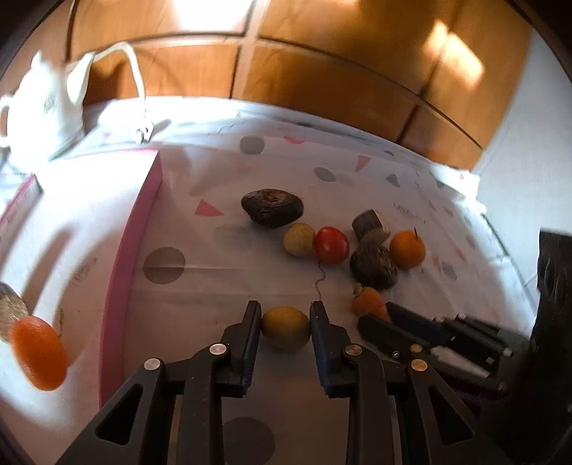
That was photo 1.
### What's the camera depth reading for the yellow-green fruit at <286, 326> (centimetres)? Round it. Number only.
11

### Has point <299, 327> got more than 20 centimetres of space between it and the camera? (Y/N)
N

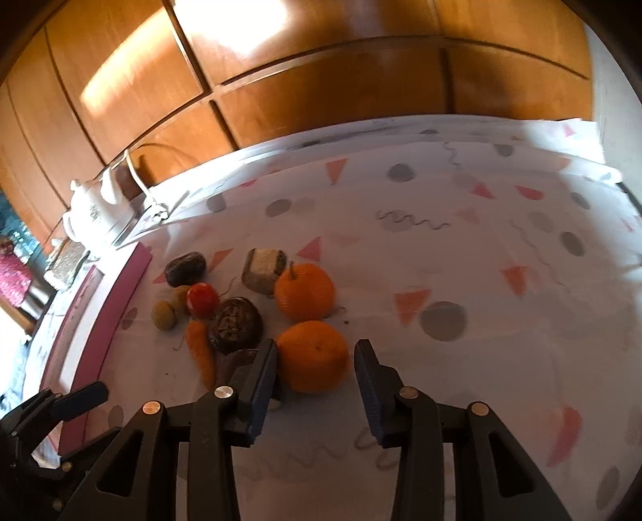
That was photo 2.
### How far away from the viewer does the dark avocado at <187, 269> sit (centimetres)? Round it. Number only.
21

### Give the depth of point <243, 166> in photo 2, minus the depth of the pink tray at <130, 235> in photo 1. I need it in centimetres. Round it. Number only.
26

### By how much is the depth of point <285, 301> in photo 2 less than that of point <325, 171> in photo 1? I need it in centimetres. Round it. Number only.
12

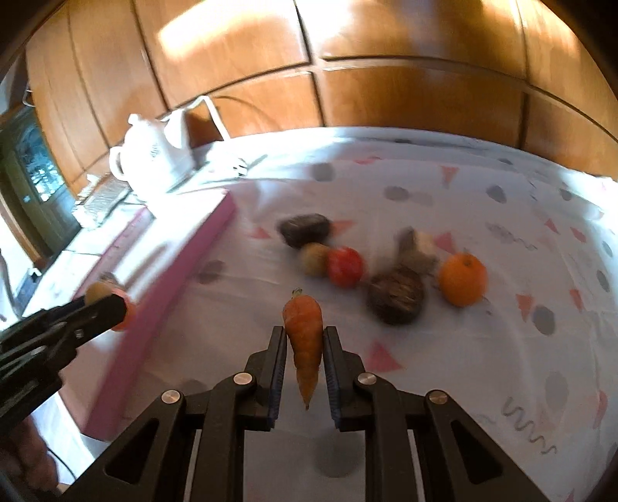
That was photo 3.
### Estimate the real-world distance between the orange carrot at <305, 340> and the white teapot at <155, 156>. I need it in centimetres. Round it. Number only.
44

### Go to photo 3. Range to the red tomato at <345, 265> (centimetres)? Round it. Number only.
17

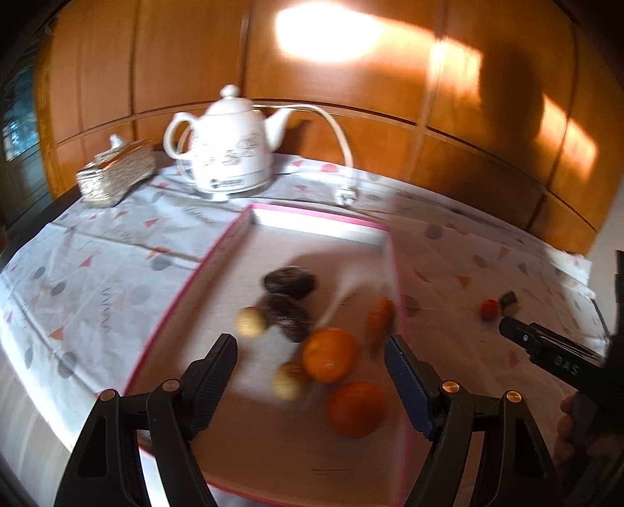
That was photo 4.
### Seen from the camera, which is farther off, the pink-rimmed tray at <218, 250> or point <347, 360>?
pink-rimmed tray at <218, 250>

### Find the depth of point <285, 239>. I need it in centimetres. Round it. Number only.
30

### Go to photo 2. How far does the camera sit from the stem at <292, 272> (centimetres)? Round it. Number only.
15

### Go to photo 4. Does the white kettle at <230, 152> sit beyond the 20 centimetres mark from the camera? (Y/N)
Y

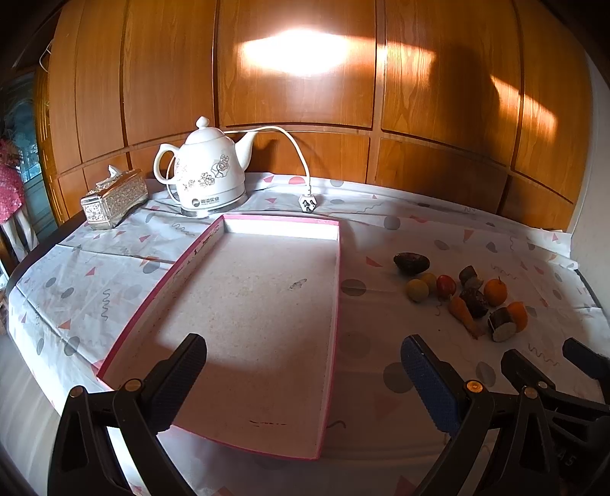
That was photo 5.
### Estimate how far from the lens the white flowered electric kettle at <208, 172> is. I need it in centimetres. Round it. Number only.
38

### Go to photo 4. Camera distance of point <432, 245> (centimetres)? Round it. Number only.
34

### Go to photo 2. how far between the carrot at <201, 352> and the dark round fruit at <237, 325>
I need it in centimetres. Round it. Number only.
4

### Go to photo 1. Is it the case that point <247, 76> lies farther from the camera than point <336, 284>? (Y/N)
Y

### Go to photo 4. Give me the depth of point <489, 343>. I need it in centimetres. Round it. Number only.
21

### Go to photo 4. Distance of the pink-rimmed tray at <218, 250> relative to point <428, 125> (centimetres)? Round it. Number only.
46

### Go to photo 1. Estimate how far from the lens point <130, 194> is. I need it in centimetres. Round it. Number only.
16

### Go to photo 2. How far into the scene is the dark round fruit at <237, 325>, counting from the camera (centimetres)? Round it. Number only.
15

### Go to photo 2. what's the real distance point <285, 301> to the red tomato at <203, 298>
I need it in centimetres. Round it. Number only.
8

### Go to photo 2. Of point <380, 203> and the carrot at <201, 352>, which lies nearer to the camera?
carrot at <201, 352>

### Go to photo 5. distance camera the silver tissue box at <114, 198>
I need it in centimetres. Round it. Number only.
41

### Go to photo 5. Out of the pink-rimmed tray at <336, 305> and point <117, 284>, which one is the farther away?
point <117, 284>

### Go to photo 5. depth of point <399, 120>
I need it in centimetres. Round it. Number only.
41

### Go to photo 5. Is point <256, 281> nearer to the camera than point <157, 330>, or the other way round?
point <157, 330>

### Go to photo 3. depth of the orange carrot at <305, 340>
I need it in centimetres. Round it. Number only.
11

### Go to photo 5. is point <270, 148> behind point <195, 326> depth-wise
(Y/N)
Y

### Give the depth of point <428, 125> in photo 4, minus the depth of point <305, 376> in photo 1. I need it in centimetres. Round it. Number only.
26

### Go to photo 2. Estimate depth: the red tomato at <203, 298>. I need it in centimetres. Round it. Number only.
18

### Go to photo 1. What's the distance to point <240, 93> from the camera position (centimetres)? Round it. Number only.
32

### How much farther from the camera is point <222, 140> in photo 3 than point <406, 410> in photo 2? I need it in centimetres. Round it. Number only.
39

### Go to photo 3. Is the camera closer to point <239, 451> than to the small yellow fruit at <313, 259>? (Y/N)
Y

